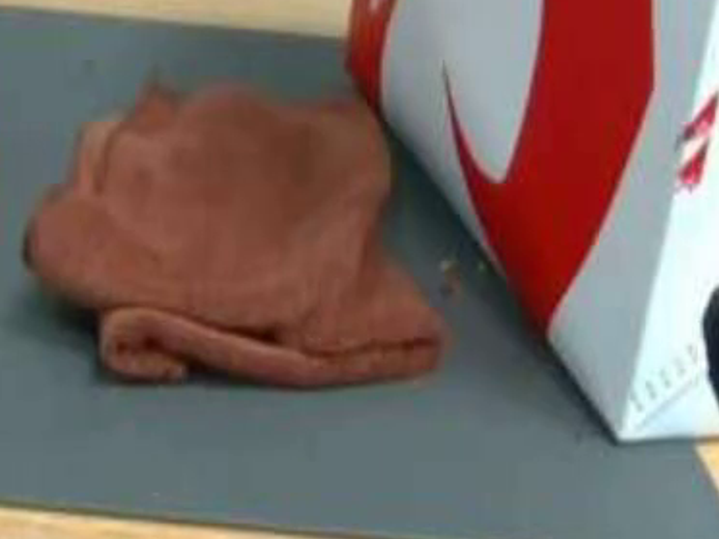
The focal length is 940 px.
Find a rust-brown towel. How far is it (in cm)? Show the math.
Pixel: (211, 219)
Edge pixels: (28, 235), (377, 235)
Apparent size = 377 − 28 = 349 px
Actual size ≈ 12.6 cm
Depth = focal length × actual size / apparent size = 940 × 12.6 / 349 = 33.9 cm
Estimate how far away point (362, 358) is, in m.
0.310
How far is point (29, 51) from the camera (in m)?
0.558
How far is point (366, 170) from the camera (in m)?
0.385
